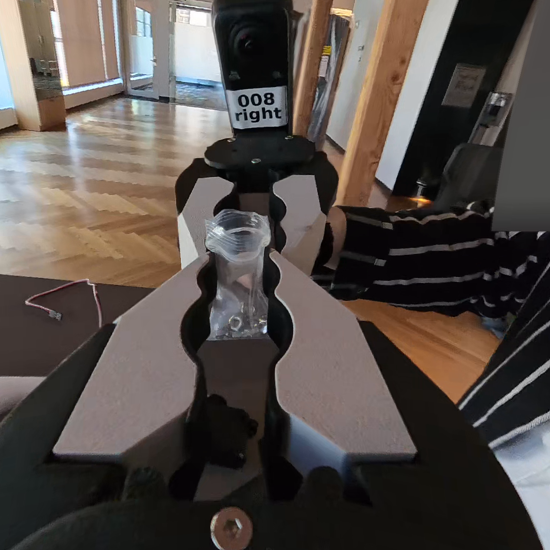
The surface at (x=52, y=406) or the surface at (x=4, y=404), farther from camera?
the surface at (x=4, y=404)

Given the surface at (x=473, y=6) and the surface at (x=401, y=442), return the one farther from the camera.
the surface at (x=473, y=6)

Between the surface at (x=168, y=206) and the surface at (x=473, y=6), how far is it?
3.76 m

How far is the surface at (x=151, y=234) from where the picture was taken?
2.79 m

What is the depth value of the surface at (x=1, y=235)?
2.40 m

Camera-to-surface at (x=168, y=206) range?
3.32 m

